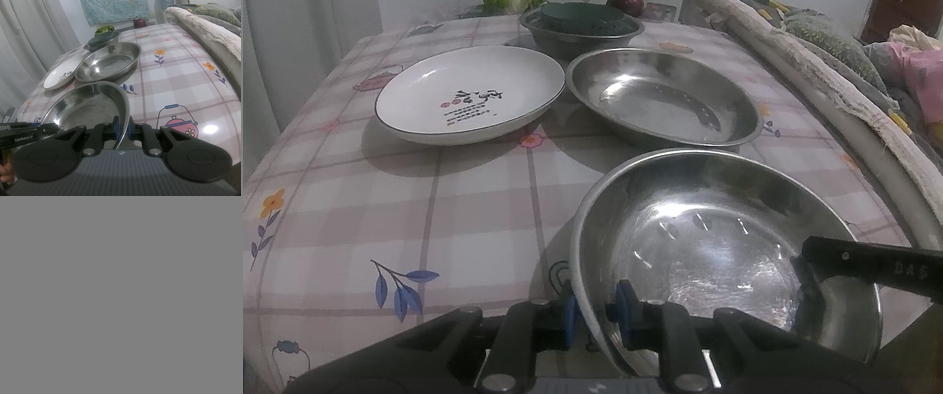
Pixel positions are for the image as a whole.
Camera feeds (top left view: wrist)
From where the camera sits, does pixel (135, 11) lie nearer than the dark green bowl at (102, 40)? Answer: no
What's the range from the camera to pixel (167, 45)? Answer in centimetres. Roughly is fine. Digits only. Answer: 32
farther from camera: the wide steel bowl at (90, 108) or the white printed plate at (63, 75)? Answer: white printed plate
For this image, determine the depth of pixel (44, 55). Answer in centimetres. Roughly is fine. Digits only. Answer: 128
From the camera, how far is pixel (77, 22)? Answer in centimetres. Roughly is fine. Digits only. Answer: 162
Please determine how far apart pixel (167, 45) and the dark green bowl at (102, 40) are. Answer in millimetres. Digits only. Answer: 235
